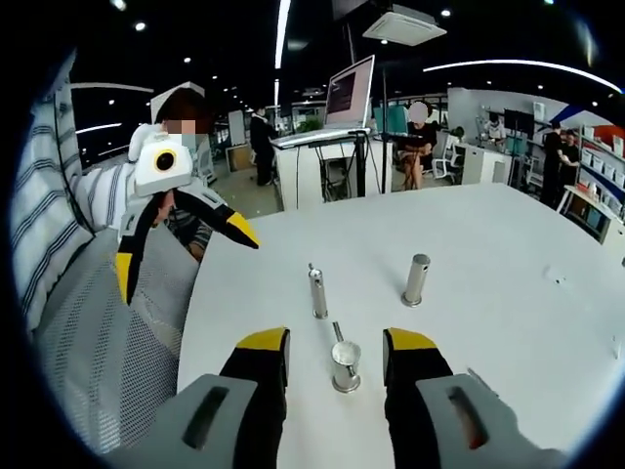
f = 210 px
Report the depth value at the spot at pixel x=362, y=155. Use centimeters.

75

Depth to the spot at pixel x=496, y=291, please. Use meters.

0.22

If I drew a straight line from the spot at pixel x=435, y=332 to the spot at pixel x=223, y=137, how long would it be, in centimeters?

554

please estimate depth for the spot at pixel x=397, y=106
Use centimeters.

142

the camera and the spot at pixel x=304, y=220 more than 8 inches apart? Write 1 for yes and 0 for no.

1

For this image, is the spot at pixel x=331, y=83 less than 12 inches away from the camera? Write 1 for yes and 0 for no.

0

